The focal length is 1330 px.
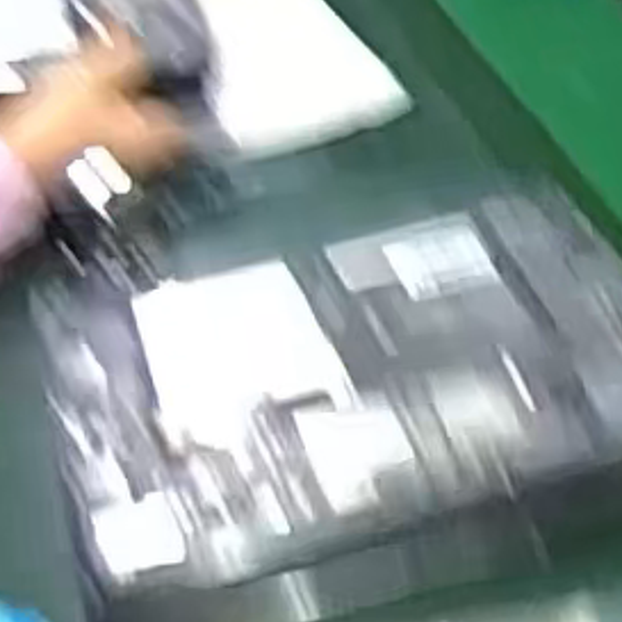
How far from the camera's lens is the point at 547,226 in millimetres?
626

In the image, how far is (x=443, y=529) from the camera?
521mm

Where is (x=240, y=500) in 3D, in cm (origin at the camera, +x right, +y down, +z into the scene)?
(-2.7, 7.1, 51.7)

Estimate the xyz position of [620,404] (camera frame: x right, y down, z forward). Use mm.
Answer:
(125, 37, 539)

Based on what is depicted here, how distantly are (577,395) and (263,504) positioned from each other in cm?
13.6

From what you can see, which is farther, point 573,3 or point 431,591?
point 573,3

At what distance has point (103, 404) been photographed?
57.1 centimetres

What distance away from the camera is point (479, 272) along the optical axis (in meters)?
0.621

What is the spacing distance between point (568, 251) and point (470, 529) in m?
0.149

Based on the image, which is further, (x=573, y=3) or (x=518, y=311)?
(x=573, y=3)

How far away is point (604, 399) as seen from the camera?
21.35 inches

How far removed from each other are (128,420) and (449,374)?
0.135 meters

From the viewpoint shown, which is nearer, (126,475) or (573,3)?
(126,475)

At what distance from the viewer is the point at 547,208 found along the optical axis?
25.02 inches

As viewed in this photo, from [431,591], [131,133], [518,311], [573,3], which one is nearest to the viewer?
[431,591]

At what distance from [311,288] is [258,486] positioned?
12.5 cm

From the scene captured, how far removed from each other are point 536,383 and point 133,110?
0.292m

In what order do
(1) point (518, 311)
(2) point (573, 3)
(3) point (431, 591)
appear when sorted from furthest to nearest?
(2) point (573, 3) > (1) point (518, 311) > (3) point (431, 591)

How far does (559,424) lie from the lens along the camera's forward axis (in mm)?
537

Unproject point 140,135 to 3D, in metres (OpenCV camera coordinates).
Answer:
(-0.094, -0.096, 0.729)

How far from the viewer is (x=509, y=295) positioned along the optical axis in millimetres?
601

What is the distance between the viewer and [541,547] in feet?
1.720

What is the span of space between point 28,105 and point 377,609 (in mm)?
360
